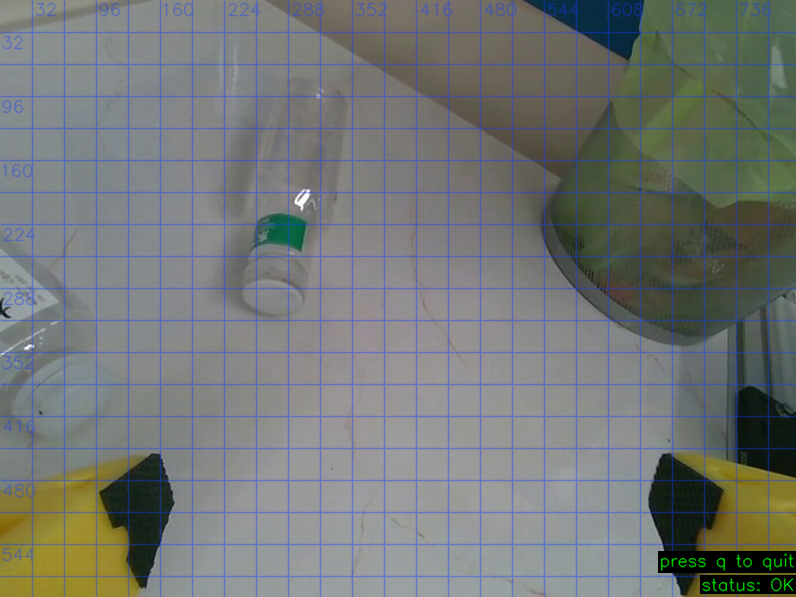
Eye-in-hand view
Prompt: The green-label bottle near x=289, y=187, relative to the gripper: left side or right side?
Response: left

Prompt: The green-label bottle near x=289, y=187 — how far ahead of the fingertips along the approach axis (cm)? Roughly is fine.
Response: 27 centimeters

